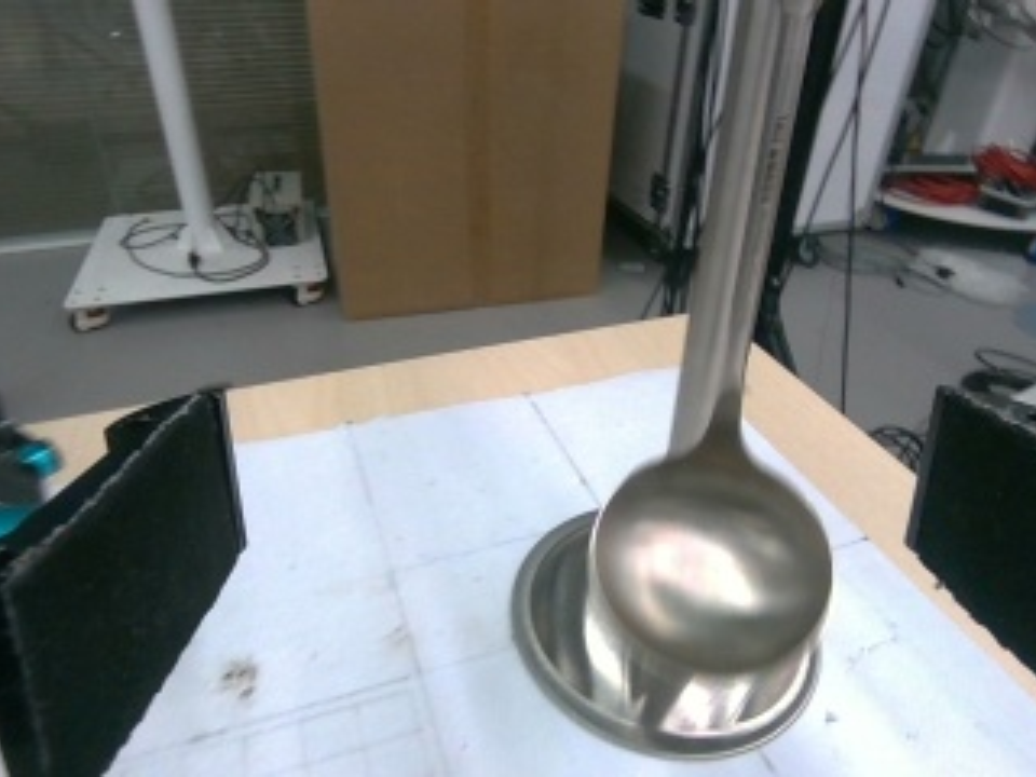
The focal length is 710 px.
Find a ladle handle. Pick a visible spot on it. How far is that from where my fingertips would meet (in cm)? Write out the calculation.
Where the fingertips would meet: pixel (553, 428), depth ≈ 11.2 cm
Ladle handle: pixel (768, 50), depth ≈ 20.1 cm
Ahead = object depth - fingertip depth = 20.1 - 11.2 = 8.9 cm
Right of the fingertips ≈ 6.9 cm
Down from the fingertips ≈ -10.3 cm
Distance = √(ahead² + right² + down²) = √(8.9² + 6.9² + (-10.3)²) = 15.3 cm
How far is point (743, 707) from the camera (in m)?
0.302
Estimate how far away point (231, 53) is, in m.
2.087
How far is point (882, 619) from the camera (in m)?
0.346
